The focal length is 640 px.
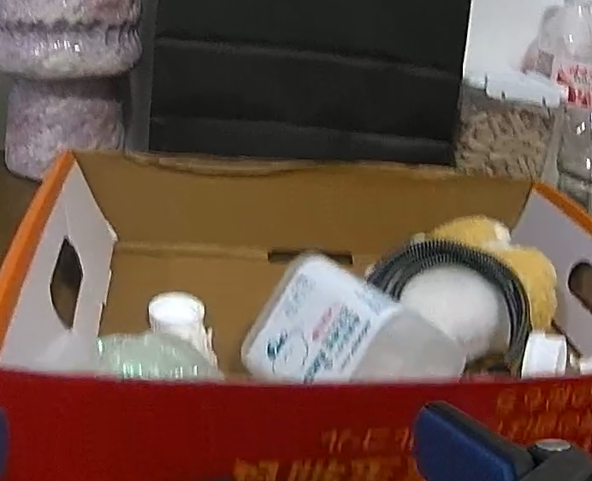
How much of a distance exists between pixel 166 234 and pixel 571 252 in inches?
10.65

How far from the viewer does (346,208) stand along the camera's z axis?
0.43 metres

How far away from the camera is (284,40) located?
50.2cm

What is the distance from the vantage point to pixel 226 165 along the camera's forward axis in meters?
0.41

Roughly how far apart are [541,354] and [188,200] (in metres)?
0.24

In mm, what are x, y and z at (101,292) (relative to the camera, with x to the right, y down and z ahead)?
(-108, 29, 345)

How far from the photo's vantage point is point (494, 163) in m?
0.57

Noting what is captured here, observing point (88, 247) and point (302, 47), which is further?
point (302, 47)

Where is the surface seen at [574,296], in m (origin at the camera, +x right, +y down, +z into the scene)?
(0.181, 0.035, 0.386)

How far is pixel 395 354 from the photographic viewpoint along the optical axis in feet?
0.81

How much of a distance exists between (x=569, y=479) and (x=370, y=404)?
0.12m

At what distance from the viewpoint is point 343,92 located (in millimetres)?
522

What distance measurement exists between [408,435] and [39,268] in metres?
0.17

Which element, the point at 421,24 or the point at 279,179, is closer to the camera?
the point at 279,179

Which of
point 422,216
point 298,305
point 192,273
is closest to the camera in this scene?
point 298,305

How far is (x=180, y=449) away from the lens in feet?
0.68

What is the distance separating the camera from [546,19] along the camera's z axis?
620 millimetres

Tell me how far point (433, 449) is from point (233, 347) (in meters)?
0.21

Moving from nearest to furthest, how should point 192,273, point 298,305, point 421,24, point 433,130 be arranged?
point 298,305, point 192,273, point 421,24, point 433,130

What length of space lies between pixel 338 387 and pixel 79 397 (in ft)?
0.27

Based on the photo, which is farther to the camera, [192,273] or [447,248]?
[192,273]

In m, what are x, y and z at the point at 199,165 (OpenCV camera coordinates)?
(-0.061, -0.048, 0.403)

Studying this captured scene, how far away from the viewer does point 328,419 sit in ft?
0.69
